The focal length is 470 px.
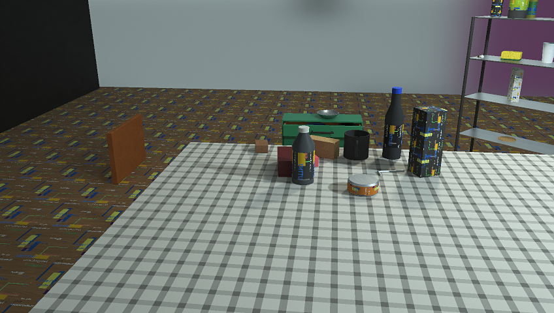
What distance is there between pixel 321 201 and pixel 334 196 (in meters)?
0.049

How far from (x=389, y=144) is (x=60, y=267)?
5.407ft

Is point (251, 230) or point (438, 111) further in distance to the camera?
point (438, 111)

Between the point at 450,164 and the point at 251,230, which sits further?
the point at 450,164

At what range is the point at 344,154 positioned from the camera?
1.544 m

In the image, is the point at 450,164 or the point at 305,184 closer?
the point at 305,184

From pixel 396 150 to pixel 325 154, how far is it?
23.0 centimetres

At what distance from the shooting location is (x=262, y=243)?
3.370 ft

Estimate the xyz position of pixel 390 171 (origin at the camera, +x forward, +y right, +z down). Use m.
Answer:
(1.422, 0.344, 0.047)

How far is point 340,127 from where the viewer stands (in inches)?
115.42

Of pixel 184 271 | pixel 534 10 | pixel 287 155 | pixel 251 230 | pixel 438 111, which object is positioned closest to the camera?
pixel 184 271

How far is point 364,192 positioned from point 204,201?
0.426 meters

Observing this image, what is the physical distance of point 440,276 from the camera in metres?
0.907

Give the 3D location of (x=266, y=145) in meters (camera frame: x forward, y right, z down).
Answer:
(1.585, -0.036, -0.039)

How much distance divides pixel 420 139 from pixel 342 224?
0.417 metres

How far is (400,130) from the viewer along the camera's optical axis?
1499 mm

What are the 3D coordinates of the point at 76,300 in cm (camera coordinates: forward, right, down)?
(84.0, -36.0, 25.9)

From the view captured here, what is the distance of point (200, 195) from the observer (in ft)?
4.159

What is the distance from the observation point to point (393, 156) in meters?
1.523

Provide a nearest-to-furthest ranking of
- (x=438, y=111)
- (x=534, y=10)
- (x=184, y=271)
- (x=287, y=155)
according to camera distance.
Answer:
1. (x=184, y=271)
2. (x=438, y=111)
3. (x=287, y=155)
4. (x=534, y=10)

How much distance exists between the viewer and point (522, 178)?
4.496ft

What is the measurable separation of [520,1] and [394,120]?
136.3cm

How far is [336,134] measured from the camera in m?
2.950
